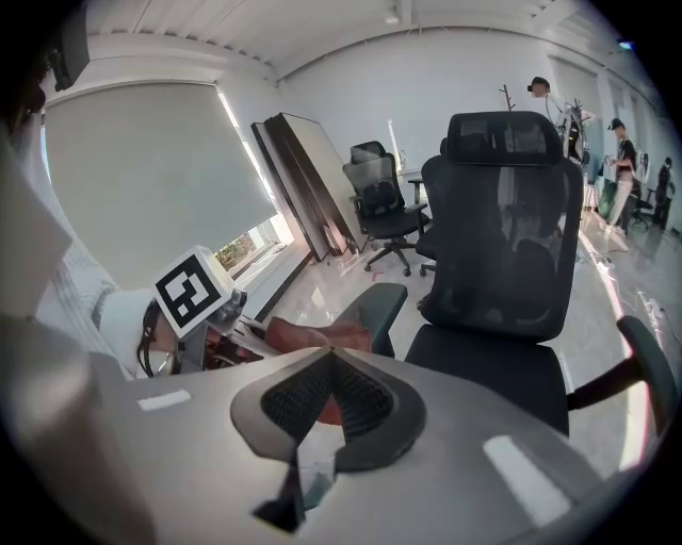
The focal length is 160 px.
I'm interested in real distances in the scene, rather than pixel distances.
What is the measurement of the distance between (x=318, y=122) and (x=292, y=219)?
155.5 centimetres

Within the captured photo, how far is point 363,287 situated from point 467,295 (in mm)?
1060

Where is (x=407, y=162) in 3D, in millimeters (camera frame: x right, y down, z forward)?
(973, -1459, 1879)

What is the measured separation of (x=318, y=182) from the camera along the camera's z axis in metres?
1.657

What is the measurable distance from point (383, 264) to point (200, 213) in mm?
1750

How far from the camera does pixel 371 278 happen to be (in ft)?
5.032

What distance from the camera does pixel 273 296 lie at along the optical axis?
1616 mm

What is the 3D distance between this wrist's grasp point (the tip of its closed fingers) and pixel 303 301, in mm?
1513

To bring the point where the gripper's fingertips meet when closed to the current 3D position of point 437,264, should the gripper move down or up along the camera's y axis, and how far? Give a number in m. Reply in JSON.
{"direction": "up", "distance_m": 0.065}

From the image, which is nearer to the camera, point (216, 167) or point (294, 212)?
point (216, 167)

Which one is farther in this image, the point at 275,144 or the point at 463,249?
the point at 275,144

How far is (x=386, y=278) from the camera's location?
145.7 cm

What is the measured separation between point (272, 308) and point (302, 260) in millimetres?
749

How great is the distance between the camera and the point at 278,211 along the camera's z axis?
1.808 metres

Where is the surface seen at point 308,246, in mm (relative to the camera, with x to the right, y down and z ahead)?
(-372, -288, 2087)

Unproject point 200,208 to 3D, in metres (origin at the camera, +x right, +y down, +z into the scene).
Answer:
(-1.116, -0.496, 1.048)

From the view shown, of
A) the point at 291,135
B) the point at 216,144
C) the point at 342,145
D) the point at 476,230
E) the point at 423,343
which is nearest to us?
the point at 476,230

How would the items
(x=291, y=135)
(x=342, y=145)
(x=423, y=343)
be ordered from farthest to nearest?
1. (x=342, y=145)
2. (x=291, y=135)
3. (x=423, y=343)

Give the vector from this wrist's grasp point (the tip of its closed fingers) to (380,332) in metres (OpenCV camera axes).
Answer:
(0.080, 0.053, 0.144)

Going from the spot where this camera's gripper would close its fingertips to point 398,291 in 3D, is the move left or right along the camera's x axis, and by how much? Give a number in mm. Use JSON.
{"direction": "right", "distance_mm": 129}

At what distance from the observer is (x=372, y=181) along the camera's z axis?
148.1cm

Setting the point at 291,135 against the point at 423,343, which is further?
the point at 291,135

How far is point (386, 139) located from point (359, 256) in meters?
1.662

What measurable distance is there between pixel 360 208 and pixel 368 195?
15.0cm

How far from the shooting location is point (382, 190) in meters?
1.508

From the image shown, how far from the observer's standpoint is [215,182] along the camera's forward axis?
114.5 cm

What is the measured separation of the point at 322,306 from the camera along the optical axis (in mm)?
1429
